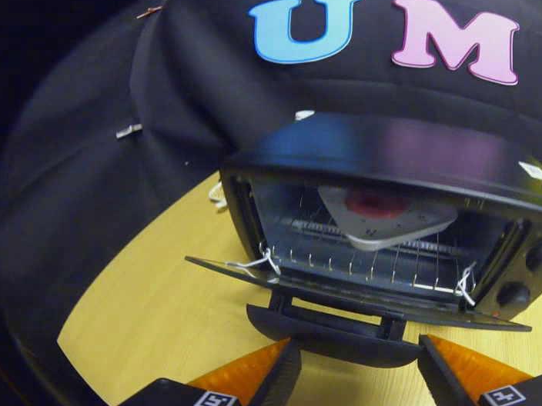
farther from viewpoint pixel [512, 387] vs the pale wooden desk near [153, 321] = The pale wooden desk near [153, 321]
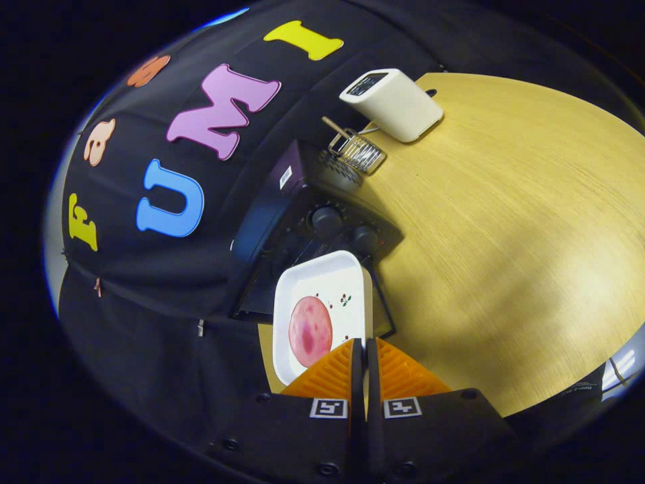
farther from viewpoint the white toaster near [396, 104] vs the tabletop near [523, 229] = The white toaster
